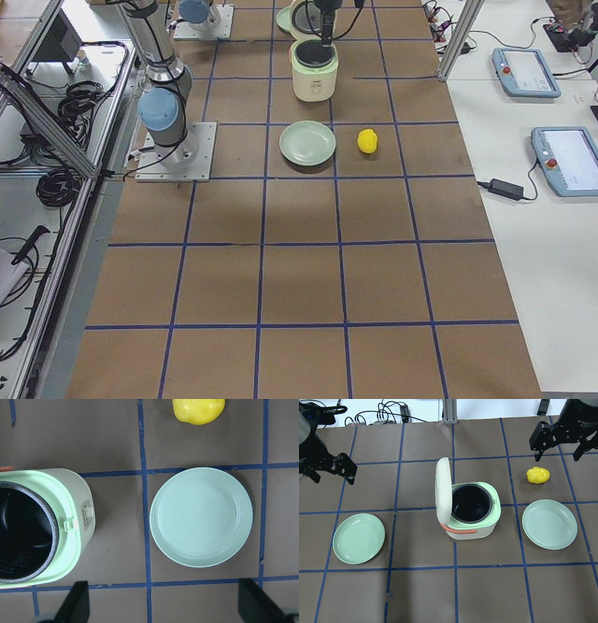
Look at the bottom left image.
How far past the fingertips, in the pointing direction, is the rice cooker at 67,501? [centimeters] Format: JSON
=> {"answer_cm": 17.8}
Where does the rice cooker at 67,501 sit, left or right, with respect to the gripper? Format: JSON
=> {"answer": "left"}
